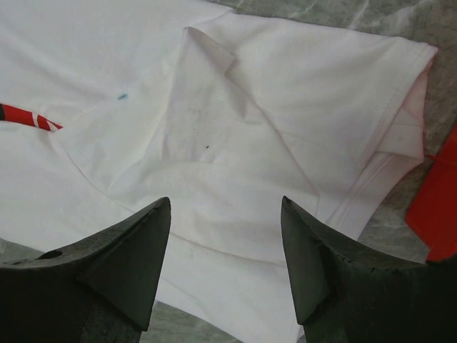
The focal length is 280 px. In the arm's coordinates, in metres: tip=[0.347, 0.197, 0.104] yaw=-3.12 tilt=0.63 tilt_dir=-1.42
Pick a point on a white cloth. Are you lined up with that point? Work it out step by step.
White cloth: pixel (240, 112)
Spot straight below the gripper: (238, 166)
Gap right in the picture ≈ 0.002 m
Gap up in the picture ≈ 0.044 m
Picture right, in the arm's axes = (cos(yaw), sin(yaw)) = (cos(-3.12), sin(-3.12)) = (-1.000, -0.022)
Picture up, in the arm's axes = (-sin(yaw), cos(yaw)) = (0.022, -1.000)
Move = gap right × picture right + gap up × picture up = 0.002 × (-1.000, -0.022) + 0.044 × (0.022, -1.000) = (-0.001, -0.044) m
Target = tip + move = (0.347, 0.197) + (-0.001, -0.044) = (0.346, 0.153) m
Length of the move = √((-0.001)² + (-0.044)²) = 0.044 m
Lined up (within 0.02 m)? 0.044 ≥ 0.02, so no
